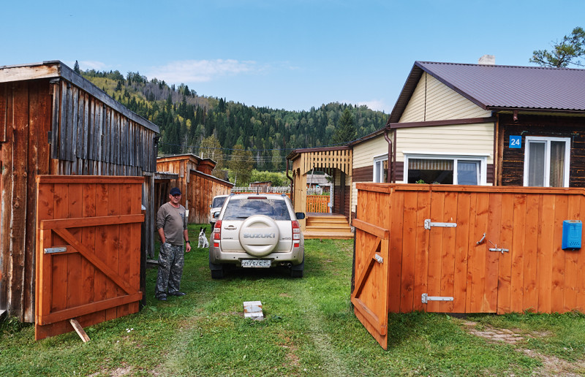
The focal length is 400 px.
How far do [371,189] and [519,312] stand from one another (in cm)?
282

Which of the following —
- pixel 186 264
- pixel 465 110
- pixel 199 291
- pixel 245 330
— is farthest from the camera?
pixel 465 110

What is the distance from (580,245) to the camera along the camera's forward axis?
5824mm

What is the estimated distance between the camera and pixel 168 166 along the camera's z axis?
2017 cm

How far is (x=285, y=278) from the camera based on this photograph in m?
8.29

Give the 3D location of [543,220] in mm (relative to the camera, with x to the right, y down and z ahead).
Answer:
(3675, 465, 5871)

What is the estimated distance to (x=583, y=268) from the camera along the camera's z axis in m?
5.87

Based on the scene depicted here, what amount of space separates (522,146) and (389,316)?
7.43 metres

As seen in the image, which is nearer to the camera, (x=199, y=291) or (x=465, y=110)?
(x=199, y=291)

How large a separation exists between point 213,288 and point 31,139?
12.5ft

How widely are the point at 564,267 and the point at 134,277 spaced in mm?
6220

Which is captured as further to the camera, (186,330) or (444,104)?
(444,104)

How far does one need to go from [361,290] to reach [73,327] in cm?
371

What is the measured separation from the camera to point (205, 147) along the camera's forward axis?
2975 inches

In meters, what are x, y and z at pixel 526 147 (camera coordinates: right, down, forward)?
(6.12, -1.08, 10.48)

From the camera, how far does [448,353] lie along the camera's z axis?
14.5ft

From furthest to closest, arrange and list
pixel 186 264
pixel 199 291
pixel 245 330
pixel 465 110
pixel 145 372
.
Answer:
pixel 465 110 → pixel 186 264 → pixel 199 291 → pixel 245 330 → pixel 145 372

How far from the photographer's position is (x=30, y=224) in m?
5.16

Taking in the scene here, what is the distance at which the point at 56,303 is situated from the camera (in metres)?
4.77

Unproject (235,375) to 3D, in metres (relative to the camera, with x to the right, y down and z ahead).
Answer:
(-0.55, 1.83, 3.92)

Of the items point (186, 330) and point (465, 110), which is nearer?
point (186, 330)

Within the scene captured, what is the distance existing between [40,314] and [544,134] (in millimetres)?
11502

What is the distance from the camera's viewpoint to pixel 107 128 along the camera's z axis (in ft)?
23.6
